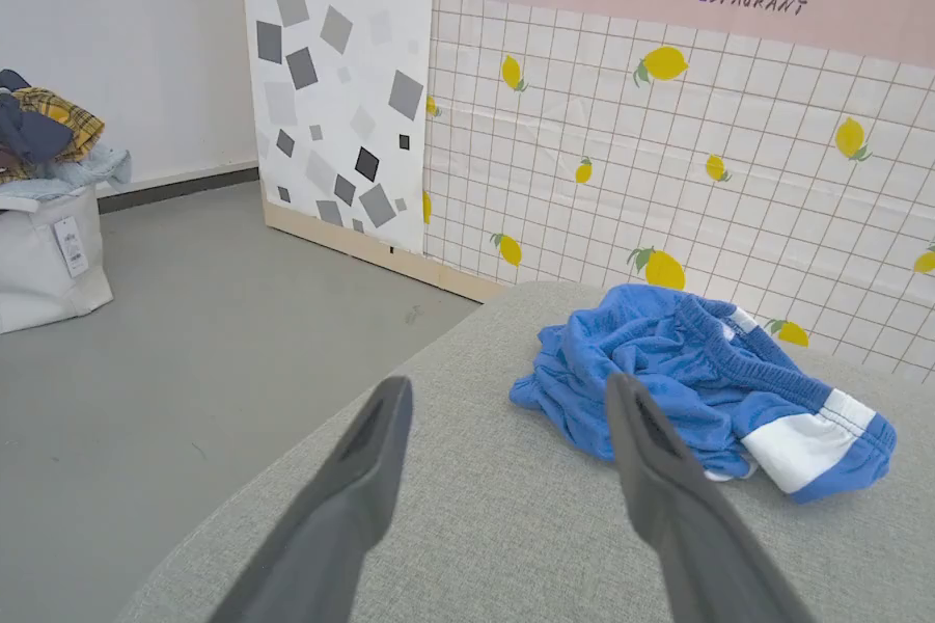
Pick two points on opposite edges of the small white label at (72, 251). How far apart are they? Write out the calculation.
Real span ~ 10.6 cm
Edge pixels: (62, 220), (80, 273)
Span in pixels = sqrt((80 - 62)**2 + (273 - 220)**2) = 56 px
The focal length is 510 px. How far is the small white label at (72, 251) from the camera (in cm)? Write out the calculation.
Depth = focal length * real span / span in pixels = 510 * 10.6 / 56 = 96.5 cm
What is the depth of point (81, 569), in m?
0.608
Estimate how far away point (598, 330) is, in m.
0.328
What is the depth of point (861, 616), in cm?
23.0
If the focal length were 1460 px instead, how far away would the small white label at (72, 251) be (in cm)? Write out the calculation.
Depth = focal length * real span / span in pixels = 1460 * 10.6 / 56 = 276.4 cm
